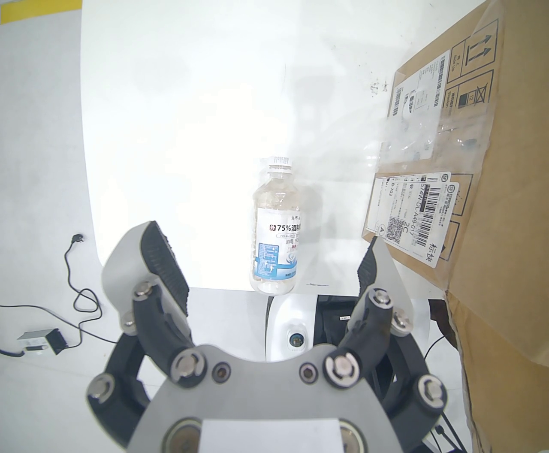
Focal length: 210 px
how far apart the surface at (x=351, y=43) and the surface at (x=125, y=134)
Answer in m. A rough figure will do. Just about 0.33 metres.
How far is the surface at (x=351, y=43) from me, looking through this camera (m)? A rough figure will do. Maybe 0.25 metres.
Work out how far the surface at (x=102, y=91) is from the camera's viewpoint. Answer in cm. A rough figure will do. 26 centimetres or so.
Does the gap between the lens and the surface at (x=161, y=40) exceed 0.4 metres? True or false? False.
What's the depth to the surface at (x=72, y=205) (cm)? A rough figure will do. Roughly 92 centimetres from the viewpoint.
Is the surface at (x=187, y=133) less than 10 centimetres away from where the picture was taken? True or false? False.
